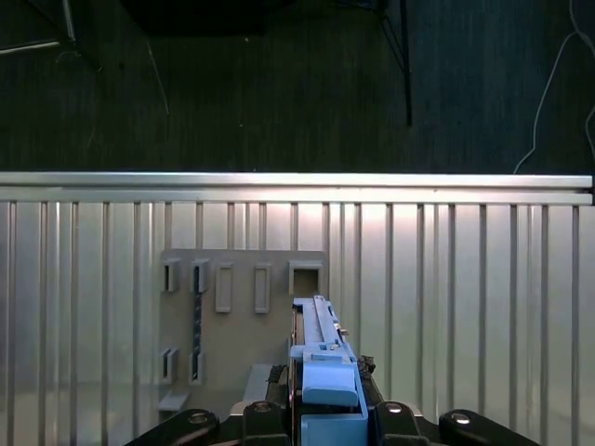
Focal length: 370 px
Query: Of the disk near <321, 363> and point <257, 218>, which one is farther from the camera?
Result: point <257, 218>
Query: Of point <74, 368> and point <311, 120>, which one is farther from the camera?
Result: point <311, 120>
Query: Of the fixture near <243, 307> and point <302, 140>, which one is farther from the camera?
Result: point <302, 140>
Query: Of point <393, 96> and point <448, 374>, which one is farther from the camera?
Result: point <393, 96>
